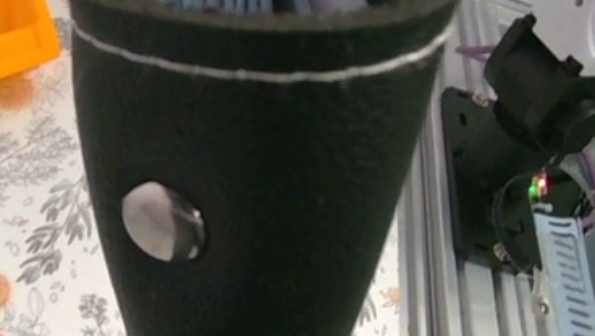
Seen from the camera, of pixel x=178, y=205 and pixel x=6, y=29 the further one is pixel x=6, y=29.
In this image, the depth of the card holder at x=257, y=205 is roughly 4.8 centimetres.
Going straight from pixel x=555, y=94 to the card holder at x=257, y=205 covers 49.4 centimetres.
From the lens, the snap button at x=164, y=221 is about 5.1 centimetres away.
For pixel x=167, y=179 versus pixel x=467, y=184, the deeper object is pixel x=467, y=184.
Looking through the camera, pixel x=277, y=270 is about 5.1 centimetres away.
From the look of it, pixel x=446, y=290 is 52.8 centimetres from the camera.
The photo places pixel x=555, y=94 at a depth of 50.5 centimetres.
